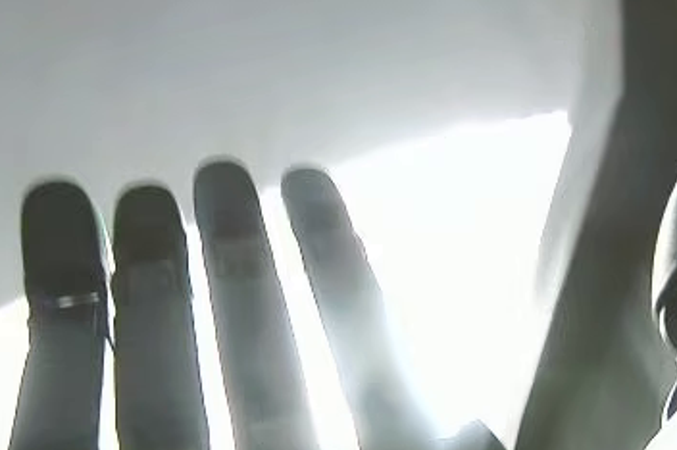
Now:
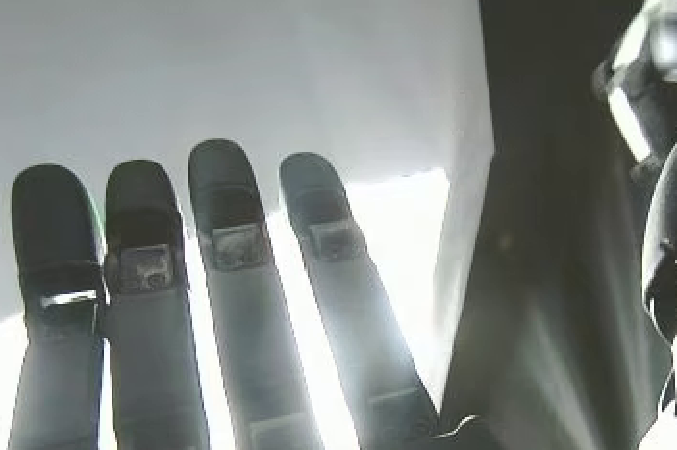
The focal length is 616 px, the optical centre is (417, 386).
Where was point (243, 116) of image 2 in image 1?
[351, 42]
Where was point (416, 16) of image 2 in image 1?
out of view
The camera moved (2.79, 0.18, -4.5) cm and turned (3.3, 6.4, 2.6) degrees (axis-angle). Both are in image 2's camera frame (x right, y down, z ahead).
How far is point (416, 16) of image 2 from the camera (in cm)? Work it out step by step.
In image 1: out of view, so can't triangulate
Depth by eye ~ 46.5 cm
